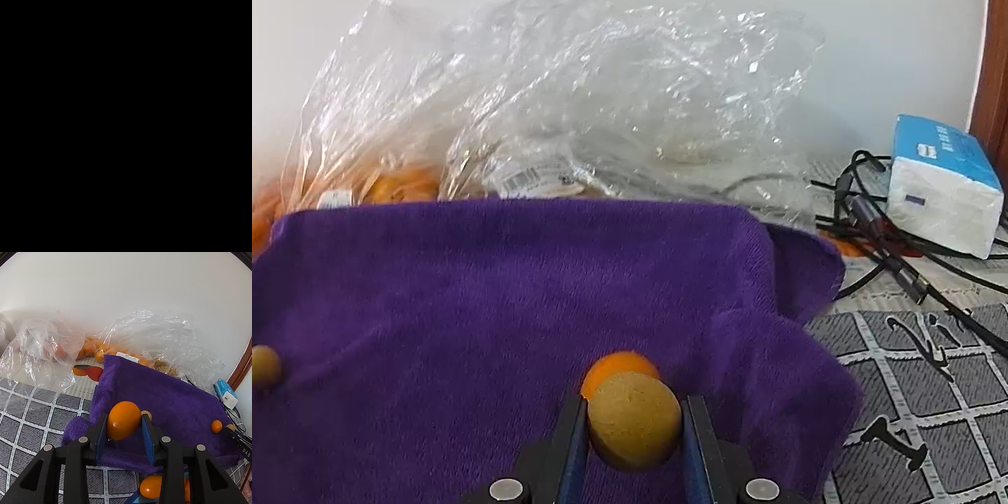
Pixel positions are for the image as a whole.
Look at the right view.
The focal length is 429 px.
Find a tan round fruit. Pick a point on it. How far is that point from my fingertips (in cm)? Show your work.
Where the fingertips would meet: pixel (636, 417), depth ≈ 12.9 cm
Tan round fruit: pixel (634, 418), depth ≈ 10.1 cm
Forward = object depth - fingertip depth = 10.1 - 12.9 = -2.8 cm
Right of the fingertips ≈ -0.1 cm
Down from the fingertips ≈ -0.7 cm
Distance = √(forward² + right² + down²) = √((-2.8)² + (-0.1)² + (-0.7)²) = 2.9 cm
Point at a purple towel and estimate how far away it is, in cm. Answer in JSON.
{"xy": [486, 312], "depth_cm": 21.4}
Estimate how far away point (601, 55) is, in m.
0.256
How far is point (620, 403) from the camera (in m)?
0.104
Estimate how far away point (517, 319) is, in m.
0.209
